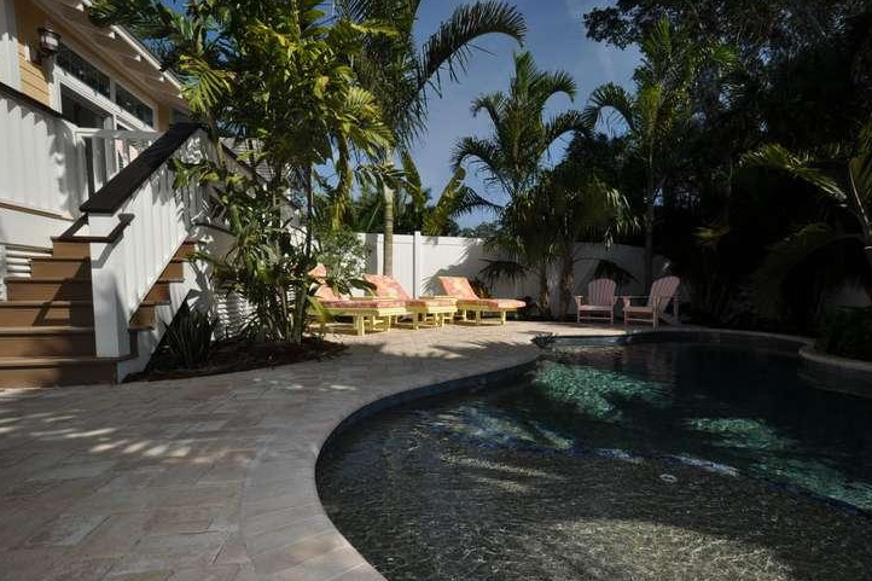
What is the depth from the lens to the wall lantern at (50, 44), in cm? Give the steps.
Opposite edges: (47, 27), (47, 58)
True size across the line of sight: about 37.4 cm
Size in the image = 58 - 27 = 31 px
Focal length: about 480 px
Depth = focal length * true size / size in the image = 480 * 37.4 / 31 = 579.1 cm
